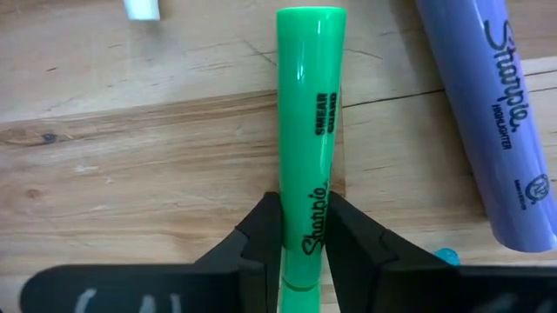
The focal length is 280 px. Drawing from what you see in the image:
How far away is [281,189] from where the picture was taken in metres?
0.082

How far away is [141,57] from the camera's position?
7.2 cm

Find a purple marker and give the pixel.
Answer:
(492, 114)

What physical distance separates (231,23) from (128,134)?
4.5 centimetres

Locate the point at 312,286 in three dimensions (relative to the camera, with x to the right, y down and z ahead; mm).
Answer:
(10, 42, 93)

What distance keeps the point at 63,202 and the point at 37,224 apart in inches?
0.74

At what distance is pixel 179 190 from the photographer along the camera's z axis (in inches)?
3.55

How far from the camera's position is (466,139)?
7.1cm

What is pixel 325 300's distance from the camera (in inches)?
4.15

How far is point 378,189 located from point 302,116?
0.032 meters

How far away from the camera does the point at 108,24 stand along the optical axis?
0.069 meters

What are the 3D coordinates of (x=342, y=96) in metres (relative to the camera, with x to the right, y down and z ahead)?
(0.016, -0.016, 0.071)

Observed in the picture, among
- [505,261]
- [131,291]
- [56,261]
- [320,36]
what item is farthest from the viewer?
[56,261]

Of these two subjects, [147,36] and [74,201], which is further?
[74,201]

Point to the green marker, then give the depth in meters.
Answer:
[311,130], 0.071 meters

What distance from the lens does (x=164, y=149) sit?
0.276 feet

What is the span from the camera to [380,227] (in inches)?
3.06

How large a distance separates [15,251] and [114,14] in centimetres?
11.0
